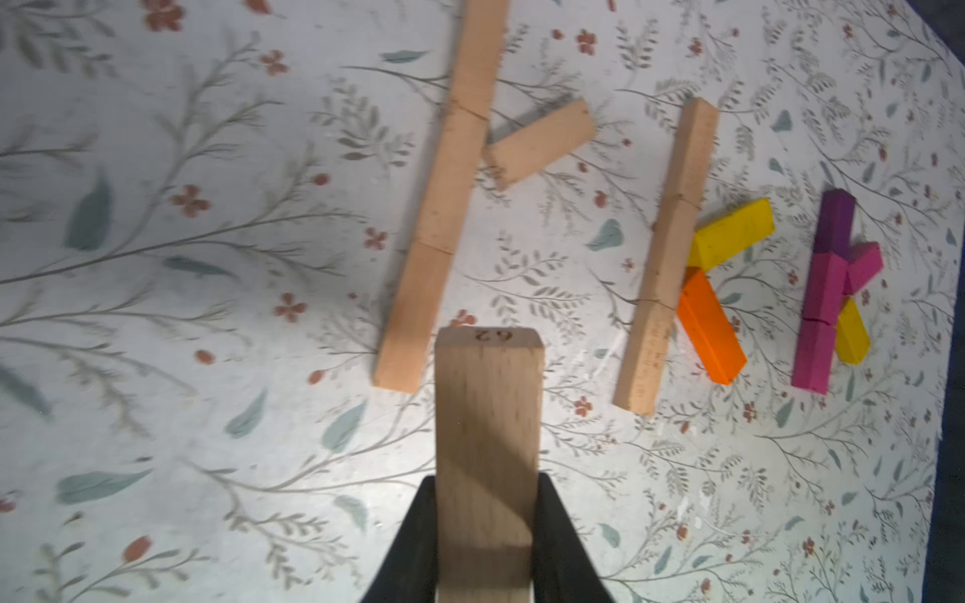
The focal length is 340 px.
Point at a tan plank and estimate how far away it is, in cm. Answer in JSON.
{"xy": [564, 130], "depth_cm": 21.2}
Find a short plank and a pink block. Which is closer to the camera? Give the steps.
Short plank: at (638, 384), depth ≈ 23.4 cm
Pink block: at (815, 337), depth ≈ 30.8 cm
Compare the depths: 23.4 < 30.8
Answer: short plank
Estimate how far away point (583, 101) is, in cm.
21.4
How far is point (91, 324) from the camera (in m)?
0.145
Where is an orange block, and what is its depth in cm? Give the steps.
Pixel: (708, 327)
Opposite edges: (689, 336), (726, 317)
Size in pixels = √((726 − 689)² + (336 − 317)²) = 42 px
Actual size ≈ 3.2 cm
Depth = focal length × actual size ÷ size in pixels = 340 × 3.2 ÷ 42 = 25.9 cm
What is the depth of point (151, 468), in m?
0.152
